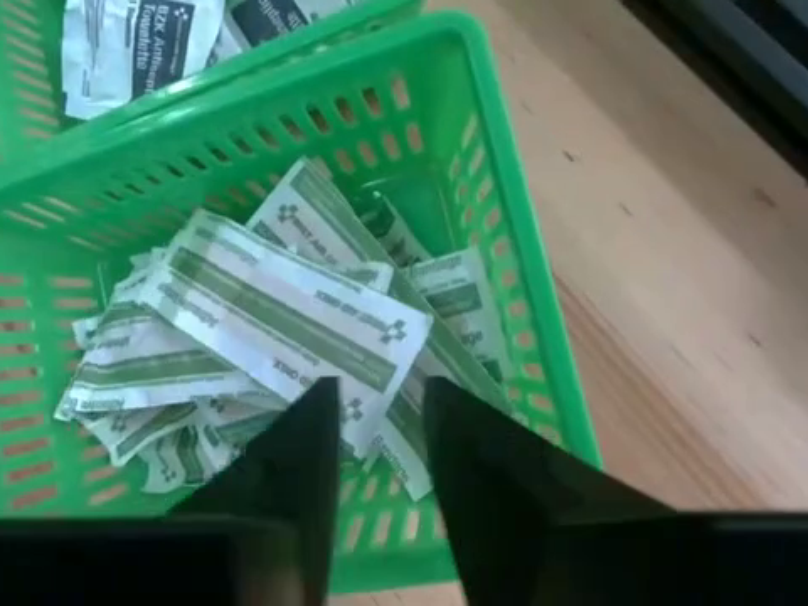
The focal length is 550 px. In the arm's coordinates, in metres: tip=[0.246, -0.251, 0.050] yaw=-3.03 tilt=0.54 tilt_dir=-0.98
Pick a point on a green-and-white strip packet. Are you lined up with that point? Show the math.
Green-and-white strip packet: pixel (298, 325)
Spot straight below the gripper: (395, 391)
Offset right in the picture ≈ -0.024 m
Offset up in the picture ≈ 0.015 m
Picture right, in the arm's axes = (cos(yaw), sin(yaw)) = (cos(-3.03), sin(-3.03)) = (-0.994, -0.111)
Picture up, in the arm's axes = (-sin(yaw), cos(yaw)) = (0.111, -0.994)
Move = offset right × picture right + offset up × picture up = -0.024 × (-0.994, -0.111) + 0.015 × (0.111, -0.994) = (0.026, -0.012) m
New position = tip + move = (0.246, -0.251) + (0.026, -0.012) = (0.272, -0.263) m
Length of the move = √(0.026² + (-0.012)²) = 0.029 m
Lined up (within 0.02 m)? 0.029 ≥ 0.02, so no
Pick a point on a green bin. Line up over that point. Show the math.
Green bin: pixel (384, 106)
Spot straight below the gripper: (395, 391)
Offset right in the picture ≈ -0.003 m
Offset up in the picture ≈ 0.070 m
Picture right, in the arm's axes = (cos(yaw), sin(yaw)) = (cos(-3.03), sin(-3.03)) = (-0.994, -0.111)
Picture up, in the arm's axes = (-sin(yaw), cos(yaw)) = (0.111, -0.994)
Move = offset right × picture right + offset up × picture up = -0.003 × (-0.994, -0.111) + 0.070 × (0.111, -0.994) = (0.011, -0.069) m
New position = tip + move = (0.246, -0.251) + (0.011, -0.069) = (0.257, -0.320) m
Length of the move = √(0.011² + (-0.069)²) = 0.070 m
Already lined up (within 0.02 m)? 0.070 ≥ 0.02, so no
